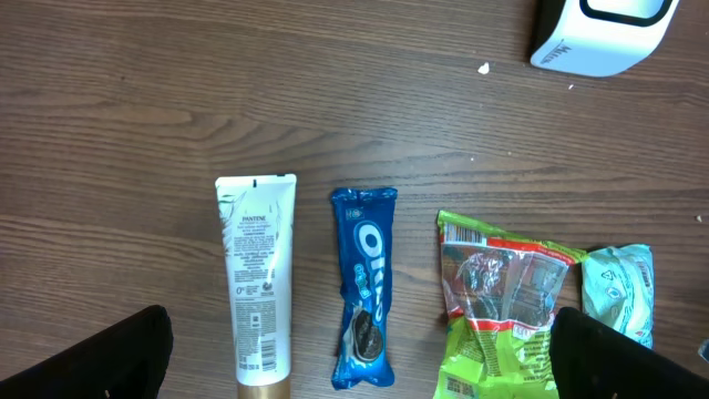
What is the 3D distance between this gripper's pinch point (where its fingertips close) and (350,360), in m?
0.26

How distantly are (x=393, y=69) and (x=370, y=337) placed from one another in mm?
255

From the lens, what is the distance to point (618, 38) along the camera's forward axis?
0.30m

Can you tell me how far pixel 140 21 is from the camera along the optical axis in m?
0.35

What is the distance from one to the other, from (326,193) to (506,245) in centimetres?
17.7

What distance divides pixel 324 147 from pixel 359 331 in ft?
0.58

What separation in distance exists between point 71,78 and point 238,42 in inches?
6.55

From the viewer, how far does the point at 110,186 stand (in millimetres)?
351

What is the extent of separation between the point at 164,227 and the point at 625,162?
1.534 feet

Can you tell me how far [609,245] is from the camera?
365 mm

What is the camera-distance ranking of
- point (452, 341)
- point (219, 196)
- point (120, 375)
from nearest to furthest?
point (120, 375)
point (452, 341)
point (219, 196)

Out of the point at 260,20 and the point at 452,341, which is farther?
the point at 260,20

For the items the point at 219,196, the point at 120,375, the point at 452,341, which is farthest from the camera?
the point at 219,196

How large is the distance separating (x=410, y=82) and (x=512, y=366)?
0.926 ft

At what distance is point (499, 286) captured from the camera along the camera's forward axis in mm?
326

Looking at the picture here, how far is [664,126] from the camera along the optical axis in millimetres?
361

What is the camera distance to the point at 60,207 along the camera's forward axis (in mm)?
351

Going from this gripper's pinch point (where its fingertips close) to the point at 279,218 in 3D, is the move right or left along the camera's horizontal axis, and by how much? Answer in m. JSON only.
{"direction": "left", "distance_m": 0.071}

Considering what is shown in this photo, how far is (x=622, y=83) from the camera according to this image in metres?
0.36

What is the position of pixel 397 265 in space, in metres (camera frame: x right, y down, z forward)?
(0.041, 0.064, 0.361)

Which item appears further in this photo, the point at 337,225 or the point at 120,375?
the point at 337,225

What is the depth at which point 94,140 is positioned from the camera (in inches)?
13.74

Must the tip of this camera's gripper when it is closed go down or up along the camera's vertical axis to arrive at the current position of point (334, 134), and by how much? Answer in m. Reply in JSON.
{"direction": "up", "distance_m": 0.099}

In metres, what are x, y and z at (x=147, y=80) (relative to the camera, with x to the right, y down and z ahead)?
(-0.203, -0.118, 0.348)

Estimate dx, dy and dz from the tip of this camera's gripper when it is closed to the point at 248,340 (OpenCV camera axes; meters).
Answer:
(-0.094, 0.090, 0.223)

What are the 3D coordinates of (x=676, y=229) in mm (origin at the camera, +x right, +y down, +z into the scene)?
(329, 30, 366)

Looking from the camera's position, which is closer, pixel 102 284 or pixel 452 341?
pixel 452 341
